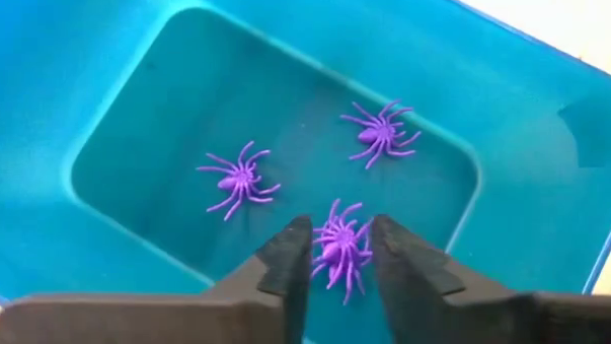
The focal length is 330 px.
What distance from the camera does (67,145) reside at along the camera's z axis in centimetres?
14.8

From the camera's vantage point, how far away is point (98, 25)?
149 mm

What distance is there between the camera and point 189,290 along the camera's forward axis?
14.0cm

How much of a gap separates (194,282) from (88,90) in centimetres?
9.7

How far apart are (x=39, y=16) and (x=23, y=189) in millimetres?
75

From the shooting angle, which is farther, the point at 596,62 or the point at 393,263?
the point at 596,62

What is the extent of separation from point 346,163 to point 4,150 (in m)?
0.144

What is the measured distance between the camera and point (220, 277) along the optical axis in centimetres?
14.2

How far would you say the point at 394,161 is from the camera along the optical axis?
0.139 metres

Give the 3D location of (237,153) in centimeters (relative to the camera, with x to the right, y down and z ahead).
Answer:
(-3.0, -0.8, 14.6)

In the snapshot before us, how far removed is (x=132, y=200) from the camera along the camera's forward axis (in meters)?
0.149

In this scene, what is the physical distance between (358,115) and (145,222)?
10.6 centimetres

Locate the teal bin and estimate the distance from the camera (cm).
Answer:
[109,50], 15.0 cm

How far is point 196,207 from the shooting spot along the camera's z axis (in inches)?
5.77

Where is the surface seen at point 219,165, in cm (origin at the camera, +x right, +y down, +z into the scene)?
(-3.8, -0.3, 14.7)

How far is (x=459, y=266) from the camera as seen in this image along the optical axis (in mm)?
69
